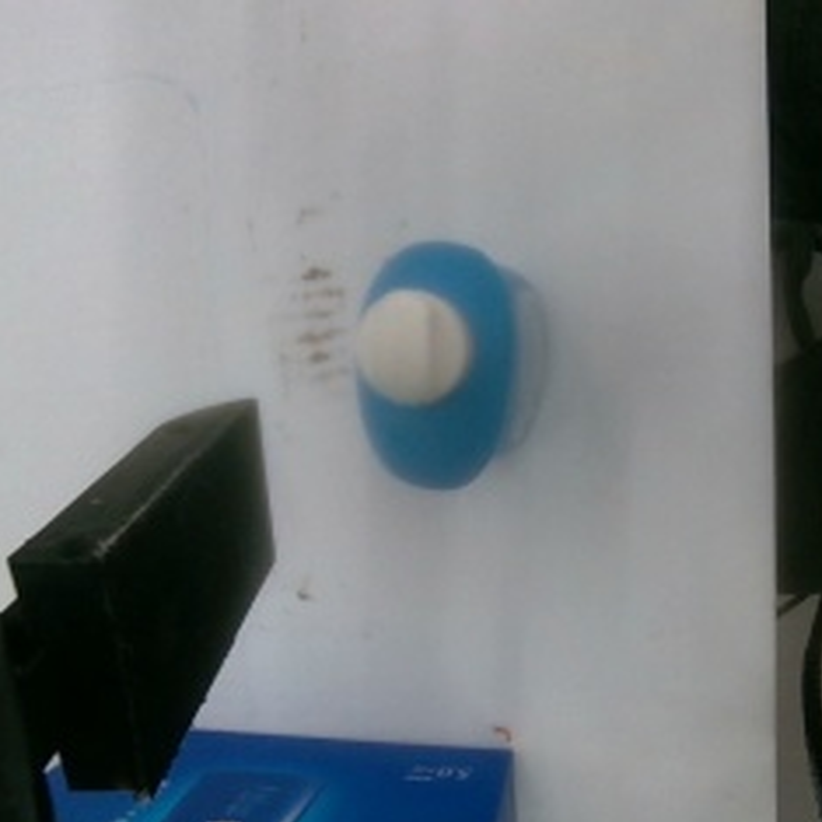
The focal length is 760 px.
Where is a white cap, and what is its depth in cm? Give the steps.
Position in the image: (414, 330)
Edges: (358, 348), (470, 348)
Span in pixels = 470 − 358 = 112 px
Actual span ≈ 3.2 cm
Distance from the camera = focal length × actual span / span in pixels = 760 × 3.2 / 112 = 21.7 cm
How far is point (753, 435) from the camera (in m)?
0.390
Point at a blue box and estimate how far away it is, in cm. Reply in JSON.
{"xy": [257, 785], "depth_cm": 39.1}
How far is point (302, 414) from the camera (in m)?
0.426
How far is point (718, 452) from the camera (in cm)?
39.4
